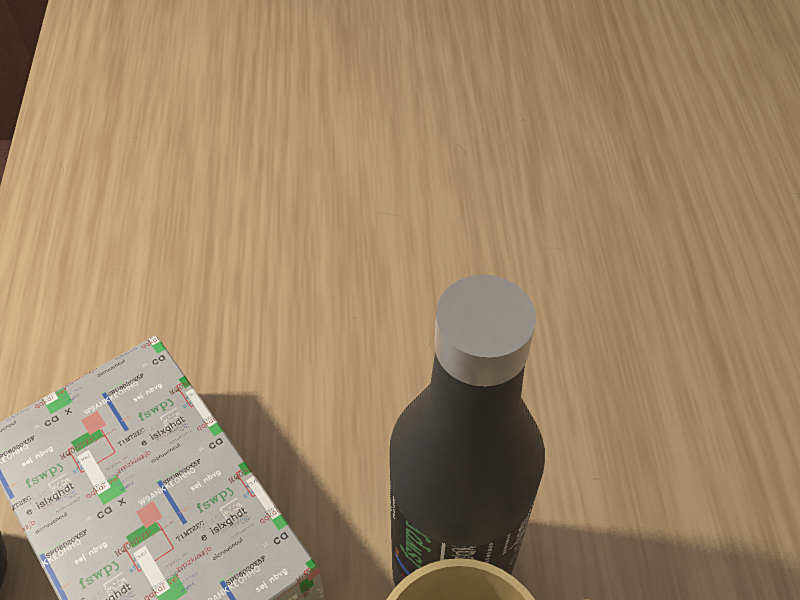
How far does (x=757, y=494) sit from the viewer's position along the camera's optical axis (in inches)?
18.91

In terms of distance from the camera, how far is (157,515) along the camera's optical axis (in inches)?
16.03

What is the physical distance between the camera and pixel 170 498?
0.41 metres

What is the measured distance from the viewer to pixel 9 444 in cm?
42.7

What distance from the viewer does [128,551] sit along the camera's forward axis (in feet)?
1.30

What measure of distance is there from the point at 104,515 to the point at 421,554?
14.9cm

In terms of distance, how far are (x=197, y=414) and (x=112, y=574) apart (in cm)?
8.3

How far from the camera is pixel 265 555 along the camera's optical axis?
0.40 meters

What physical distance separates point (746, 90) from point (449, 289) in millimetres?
483

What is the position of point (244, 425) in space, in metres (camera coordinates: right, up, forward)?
(-0.088, -0.071, 0.504)

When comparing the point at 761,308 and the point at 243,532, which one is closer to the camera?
the point at 243,532

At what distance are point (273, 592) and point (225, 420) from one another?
140 millimetres

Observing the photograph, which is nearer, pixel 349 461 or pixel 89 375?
pixel 89 375

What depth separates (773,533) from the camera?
46.8cm

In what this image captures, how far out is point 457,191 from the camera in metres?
0.61

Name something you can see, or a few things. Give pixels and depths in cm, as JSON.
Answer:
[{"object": "bottle", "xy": [468, 436], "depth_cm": 30.1}]

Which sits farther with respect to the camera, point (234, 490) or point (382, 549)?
point (382, 549)

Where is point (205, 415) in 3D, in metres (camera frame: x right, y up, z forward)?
(-0.095, -0.056, 0.436)
